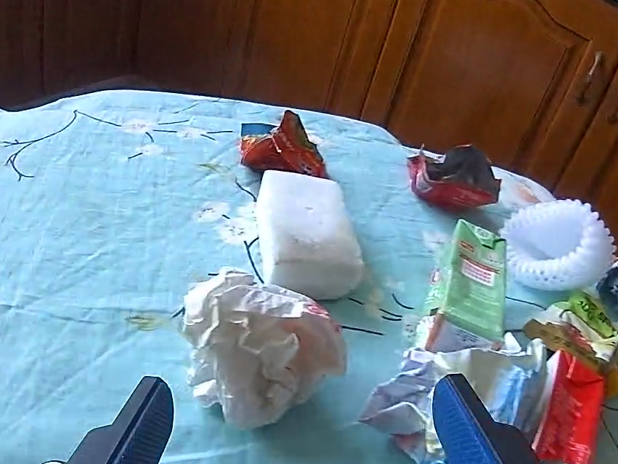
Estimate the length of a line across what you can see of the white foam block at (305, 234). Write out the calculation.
True size ~ 6.0 cm
Edge pixels: (259, 238), (353, 230)
Size in pixels = sqrt((353 - 259)**2 + (238 - 230)**2) = 94 px
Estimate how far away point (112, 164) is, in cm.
32.3
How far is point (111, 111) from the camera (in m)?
0.377
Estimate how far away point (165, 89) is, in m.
1.395
